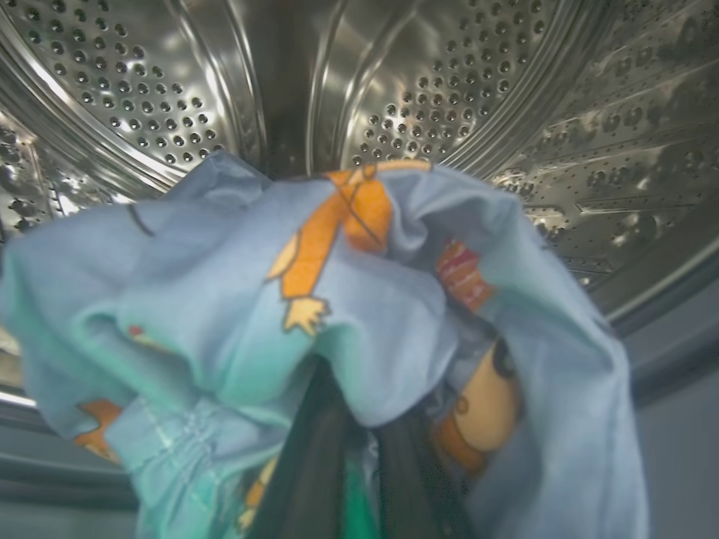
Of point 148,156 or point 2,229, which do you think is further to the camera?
point 148,156

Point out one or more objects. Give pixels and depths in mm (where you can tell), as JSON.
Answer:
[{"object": "steel drum", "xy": [431, 81], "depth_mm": 345}, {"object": "light blue garment", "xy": [341, 299]}]

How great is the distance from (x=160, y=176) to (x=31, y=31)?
0.464ft

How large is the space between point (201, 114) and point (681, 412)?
0.39 m

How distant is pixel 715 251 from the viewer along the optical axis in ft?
0.35

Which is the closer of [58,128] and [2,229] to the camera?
[2,229]

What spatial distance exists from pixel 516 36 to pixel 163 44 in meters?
0.30

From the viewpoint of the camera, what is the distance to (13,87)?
302mm

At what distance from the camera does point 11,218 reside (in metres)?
0.26

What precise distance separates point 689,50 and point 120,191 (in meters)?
0.46

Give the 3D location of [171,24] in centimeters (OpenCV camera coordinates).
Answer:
(-14.8, -19.4, 29.5)

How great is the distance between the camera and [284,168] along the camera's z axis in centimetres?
37.4

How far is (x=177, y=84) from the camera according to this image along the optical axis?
1.075ft

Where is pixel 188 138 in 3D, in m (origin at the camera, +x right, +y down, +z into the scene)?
(-0.163, -0.124, 0.358)

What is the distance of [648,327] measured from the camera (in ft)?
0.38

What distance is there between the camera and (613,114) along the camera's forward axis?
27.2cm

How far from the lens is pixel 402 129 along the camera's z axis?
37.4 centimetres
